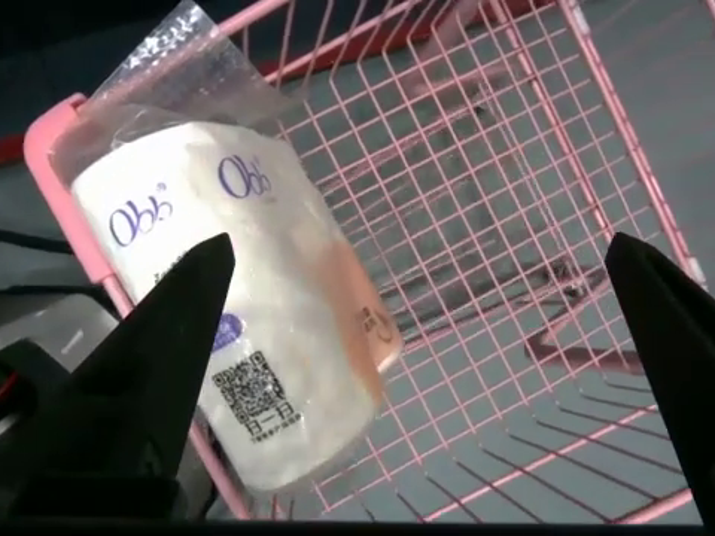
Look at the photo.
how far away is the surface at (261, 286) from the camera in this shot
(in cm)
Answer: roughly 21.2 cm
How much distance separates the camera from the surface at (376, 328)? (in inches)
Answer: roughly 11.1 in
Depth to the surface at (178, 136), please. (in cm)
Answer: roughly 20.8 cm
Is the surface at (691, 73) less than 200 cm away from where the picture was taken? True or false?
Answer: true
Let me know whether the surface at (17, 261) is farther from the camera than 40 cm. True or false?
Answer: true
